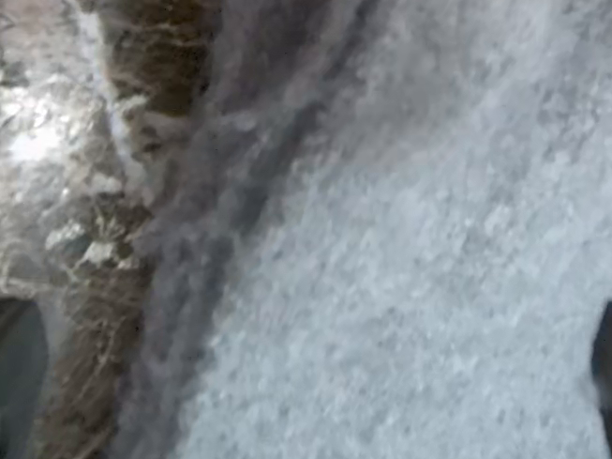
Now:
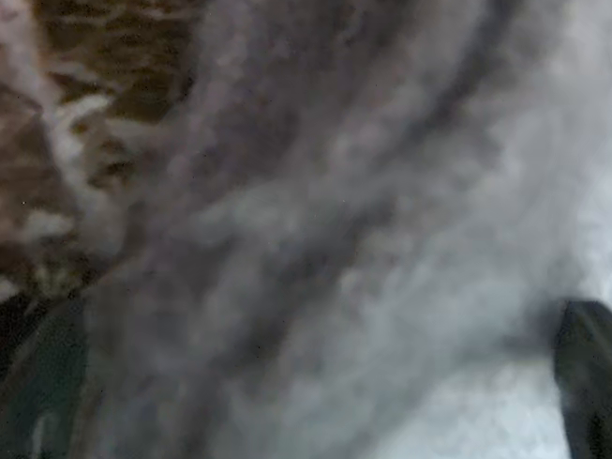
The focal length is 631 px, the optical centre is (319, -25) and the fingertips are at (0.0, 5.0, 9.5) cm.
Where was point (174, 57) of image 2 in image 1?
[192, 71]
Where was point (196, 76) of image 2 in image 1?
[211, 79]
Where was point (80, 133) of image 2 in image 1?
[128, 120]
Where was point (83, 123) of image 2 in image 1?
[131, 113]
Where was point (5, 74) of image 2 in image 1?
[86, 78]
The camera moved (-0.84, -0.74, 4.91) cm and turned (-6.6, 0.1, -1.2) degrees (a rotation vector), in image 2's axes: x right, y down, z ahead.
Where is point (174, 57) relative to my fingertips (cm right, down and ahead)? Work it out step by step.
In image 1: (192, 71)
Lens distortion: small
With the camera's turn undone = (192, 71) rotated by (6.6, -0.1, 1.2) degrees = (191, -5)
Shift in y = -5 - 57 = -62 px
Pixels from centre = -5 - (-25) = 20 px
Depth = (focal length · move down - pixels from centre · move ahead) / shift = (631 · (-0.74) - 20 · 4.91) / (-62) = (-466.94 - 98.2) / (-62) = -565.14 / (-62) = 9.1 cm
Right of the camera = (x - centre x) · depth / focal length = (174 - 319) · 9.1 / 631 = -2.1 cm
Down from the camera = (y - centre y) · depth / focal length = (57 - (-25)) · 9.1 / 631 = 1.2 cm
From the fingertips = (right, down, depth) - fingertips = (-2.1, 1.2, 9.1) - (0.0, 5.0, 9.5) = (-2.1, -3.8, -0.4) cm
Is that point where the fingertips would close? no
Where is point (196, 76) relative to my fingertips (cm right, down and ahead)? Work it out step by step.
In image 1: (211, 79)
Lens distortion: small
With the camera's turn undone = (211, 79) rotated by (6.6, -0.1, 1.2) degrees = (210, 3)
Shift in y = 3 - 76 = -73 px
Pixels from centre = 3 - (-25) = 28 px
Depth = (focal length · move down - pixels from centre · move ahead) / shift = (631 · (-0.74) - 28 · 4.91) / (-73) = (-466.94 - 137.48) / (-73) = -604.42 / (-73) = 8.3 cm
Right of the camera = (x - centre x) · depth / focal length = (196 - 319) · 8.3 / 631 = -1.6 cm
Down from the camera = (y - centre y) · depth / focal length = (76 - (-25)) · 8.3 / 631 = 1.3 cm
From the fingertips = (right, down, depth) - fingertips = (-1.6, 1.3, 8.3) - (0.0, 5.0, 9.5) = (-1.6, -3.7, -1.2) cm
Is that point where the fingertips would close? no
